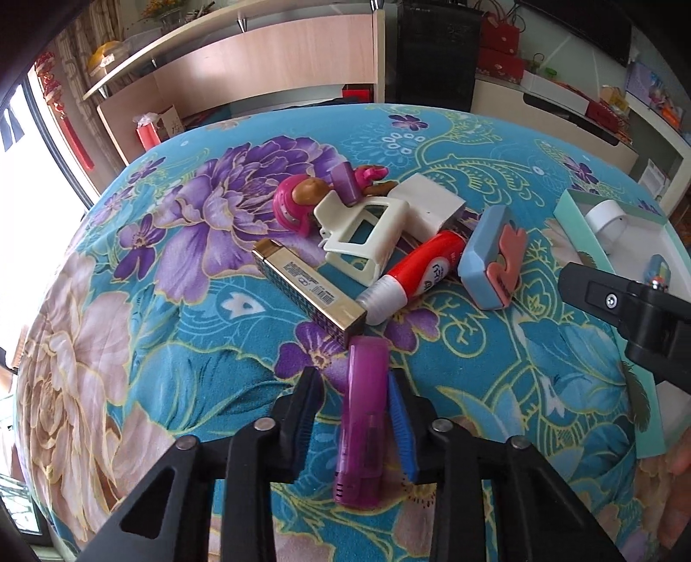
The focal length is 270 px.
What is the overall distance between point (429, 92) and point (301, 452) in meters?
1.299

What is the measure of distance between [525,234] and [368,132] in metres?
0.194

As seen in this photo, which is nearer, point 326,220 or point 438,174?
point 326,220

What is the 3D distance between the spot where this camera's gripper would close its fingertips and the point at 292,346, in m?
0.034

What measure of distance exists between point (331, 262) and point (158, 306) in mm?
129

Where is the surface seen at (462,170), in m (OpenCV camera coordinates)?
(0.105, -0.126, 0.210)

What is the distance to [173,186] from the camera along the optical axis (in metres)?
0.226

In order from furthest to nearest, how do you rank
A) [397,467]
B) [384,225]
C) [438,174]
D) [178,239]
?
[438,174], [178,239], [384,225], [397,467]

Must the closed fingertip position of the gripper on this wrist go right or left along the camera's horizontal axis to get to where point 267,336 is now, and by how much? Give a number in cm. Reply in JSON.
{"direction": "left", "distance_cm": 4.5}

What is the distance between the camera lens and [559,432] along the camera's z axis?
10.1 cm

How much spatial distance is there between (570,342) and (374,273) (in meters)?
0.137

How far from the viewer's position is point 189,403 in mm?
120

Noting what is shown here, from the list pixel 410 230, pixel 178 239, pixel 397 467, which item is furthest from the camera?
pixel 178 239

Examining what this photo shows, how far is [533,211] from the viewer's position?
186 millimetres

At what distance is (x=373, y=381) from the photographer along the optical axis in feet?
0.355

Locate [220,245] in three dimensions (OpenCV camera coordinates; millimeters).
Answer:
(-96, -44, 177)

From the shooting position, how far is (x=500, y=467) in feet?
0.198

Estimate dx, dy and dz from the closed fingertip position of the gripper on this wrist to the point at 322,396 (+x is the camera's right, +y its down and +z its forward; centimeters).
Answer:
(-1.3, 0.9, -0.9)

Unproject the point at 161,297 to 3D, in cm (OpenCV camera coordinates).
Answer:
(-13.8, -0.6, 15.8)

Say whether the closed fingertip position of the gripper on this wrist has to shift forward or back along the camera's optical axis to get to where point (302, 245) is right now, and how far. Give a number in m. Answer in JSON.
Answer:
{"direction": "forward", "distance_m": 0.043}

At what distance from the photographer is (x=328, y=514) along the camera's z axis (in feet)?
0.308

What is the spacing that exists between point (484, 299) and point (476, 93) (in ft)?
4.175

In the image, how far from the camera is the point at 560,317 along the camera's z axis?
0.449 feet

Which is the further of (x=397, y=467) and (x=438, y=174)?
(x=438, y=174)

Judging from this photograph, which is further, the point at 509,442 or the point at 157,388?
the point at 157,388

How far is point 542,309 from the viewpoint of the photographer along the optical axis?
141 mm

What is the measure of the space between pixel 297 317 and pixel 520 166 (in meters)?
0.273
